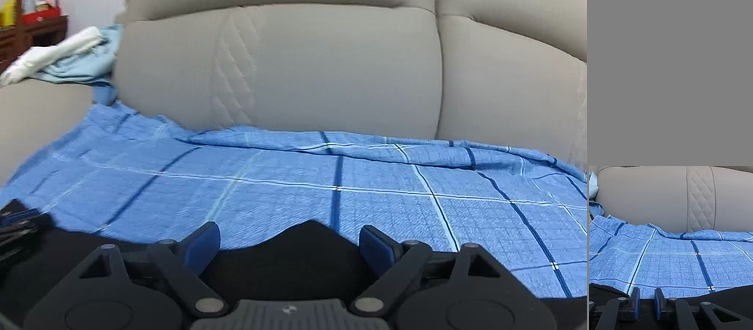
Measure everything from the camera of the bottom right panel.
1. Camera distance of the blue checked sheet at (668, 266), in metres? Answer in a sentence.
Along the camera's viewing axis, the blue checked sheet at (668, 266) is 0.24 metres out.
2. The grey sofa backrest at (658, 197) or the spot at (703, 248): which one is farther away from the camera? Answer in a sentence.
Between the grey sofa backrest at (658, 197) and the spot at (703, 248), the greater distance from the camera belongs to the grey sofa backrest at (658, 197).
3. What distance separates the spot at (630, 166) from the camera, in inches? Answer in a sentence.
The distance between the lens and the spot at (630, 166) is 19 inches.
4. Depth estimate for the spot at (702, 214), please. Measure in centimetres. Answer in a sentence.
Seen from the camera, the spot at (702, 214) lies at a depth of 43 centimetres.
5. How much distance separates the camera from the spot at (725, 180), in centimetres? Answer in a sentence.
The z-distance from the camera to the spot at (725, 180) is 43 centimetres.
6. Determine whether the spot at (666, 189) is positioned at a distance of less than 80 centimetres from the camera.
yep
